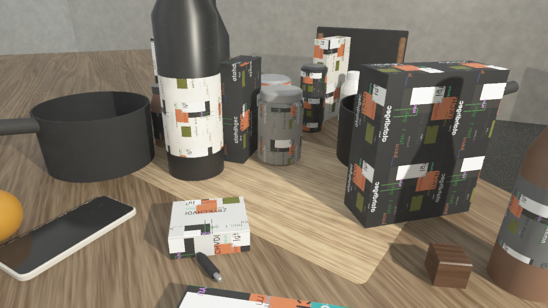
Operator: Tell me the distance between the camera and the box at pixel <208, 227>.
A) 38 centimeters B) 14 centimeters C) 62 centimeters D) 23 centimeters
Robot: A) 38 centimeters
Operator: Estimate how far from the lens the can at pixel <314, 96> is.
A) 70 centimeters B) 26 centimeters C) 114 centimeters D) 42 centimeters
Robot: A) 70 centimeters
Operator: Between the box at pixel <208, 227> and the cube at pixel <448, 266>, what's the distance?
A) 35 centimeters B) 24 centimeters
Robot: B) 24 centimeters
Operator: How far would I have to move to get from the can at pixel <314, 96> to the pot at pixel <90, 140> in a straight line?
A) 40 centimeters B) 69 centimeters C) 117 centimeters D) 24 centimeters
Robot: A) 40 centimeters
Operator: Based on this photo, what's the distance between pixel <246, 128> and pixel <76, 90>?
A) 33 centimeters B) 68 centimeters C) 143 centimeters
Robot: B) 68 centimeters
